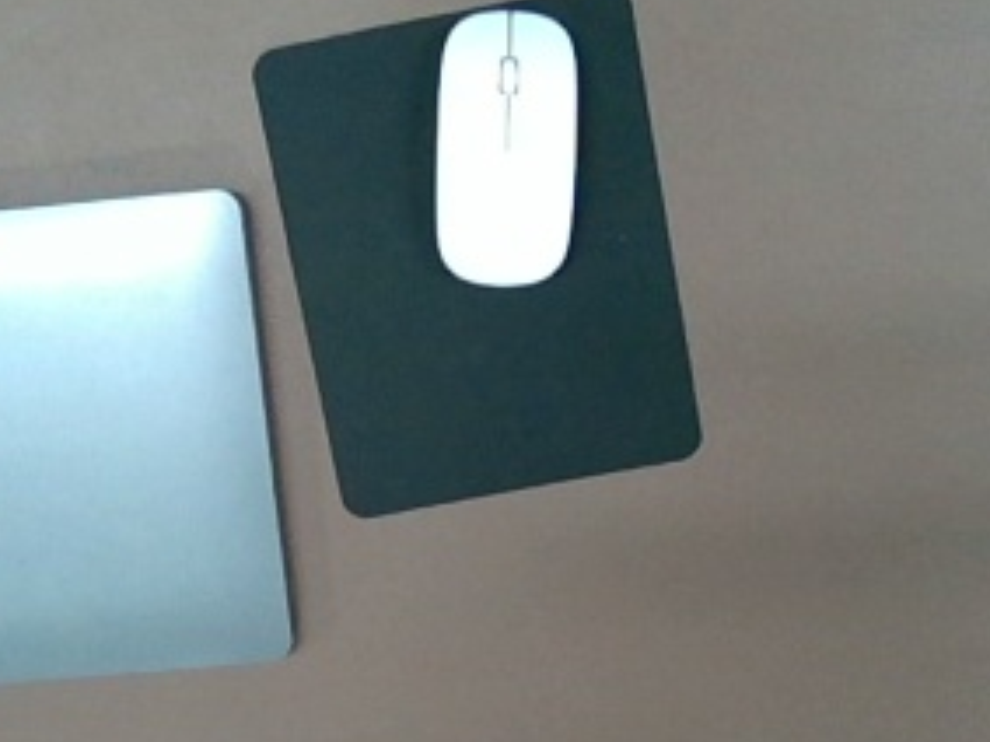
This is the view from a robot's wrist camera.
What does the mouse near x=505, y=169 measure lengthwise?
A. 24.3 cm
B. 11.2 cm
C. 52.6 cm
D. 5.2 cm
B
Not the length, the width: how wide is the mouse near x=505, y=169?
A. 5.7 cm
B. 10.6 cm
A
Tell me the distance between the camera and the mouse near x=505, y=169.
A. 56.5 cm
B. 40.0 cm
A
